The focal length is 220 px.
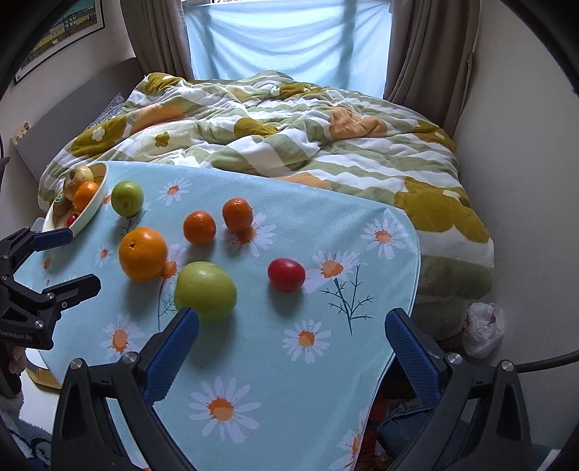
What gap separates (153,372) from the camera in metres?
0.06

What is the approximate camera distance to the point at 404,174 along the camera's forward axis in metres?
0.55

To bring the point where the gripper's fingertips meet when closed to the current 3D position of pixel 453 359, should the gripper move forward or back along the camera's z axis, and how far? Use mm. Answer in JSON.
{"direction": "back", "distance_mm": 68}

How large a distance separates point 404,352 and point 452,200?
0.42 meters

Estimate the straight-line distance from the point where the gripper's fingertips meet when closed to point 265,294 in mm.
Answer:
81

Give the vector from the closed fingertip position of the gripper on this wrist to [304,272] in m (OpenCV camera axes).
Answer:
(0.012, -0.015, 0.067)

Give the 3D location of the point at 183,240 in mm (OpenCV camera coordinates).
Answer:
(-125, -9, 240)

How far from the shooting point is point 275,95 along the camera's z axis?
33.84 inches

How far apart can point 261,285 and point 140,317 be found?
0.455ft

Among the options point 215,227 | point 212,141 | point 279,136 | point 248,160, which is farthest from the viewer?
point 212,141

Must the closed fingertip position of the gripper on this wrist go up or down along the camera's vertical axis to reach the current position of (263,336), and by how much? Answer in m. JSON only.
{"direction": "down", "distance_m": 0.042}

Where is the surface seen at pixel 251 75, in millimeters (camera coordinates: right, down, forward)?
(-257, -1155, 1145)

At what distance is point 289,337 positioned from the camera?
184 mm

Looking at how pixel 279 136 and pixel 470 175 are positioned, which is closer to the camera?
pixel 279 136

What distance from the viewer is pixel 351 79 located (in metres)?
1.03

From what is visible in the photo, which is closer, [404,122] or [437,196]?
[437,196]

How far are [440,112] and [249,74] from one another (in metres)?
1.21

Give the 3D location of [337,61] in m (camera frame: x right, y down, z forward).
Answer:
(0.281, -1.107, 0.952)

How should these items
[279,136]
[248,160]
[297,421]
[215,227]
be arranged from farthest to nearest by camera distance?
[279,136] → [248,160] → [215,227] → [297,421]

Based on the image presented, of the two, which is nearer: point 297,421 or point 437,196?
point 297,421

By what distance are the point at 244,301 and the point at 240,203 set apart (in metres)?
0.10

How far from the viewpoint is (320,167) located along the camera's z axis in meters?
0.57

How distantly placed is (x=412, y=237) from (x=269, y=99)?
0.96 meters

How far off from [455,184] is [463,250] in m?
0.26

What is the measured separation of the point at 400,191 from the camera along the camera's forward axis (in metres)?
0.44

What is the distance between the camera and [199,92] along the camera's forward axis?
0.72 m

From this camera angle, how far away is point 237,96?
2.647 feet
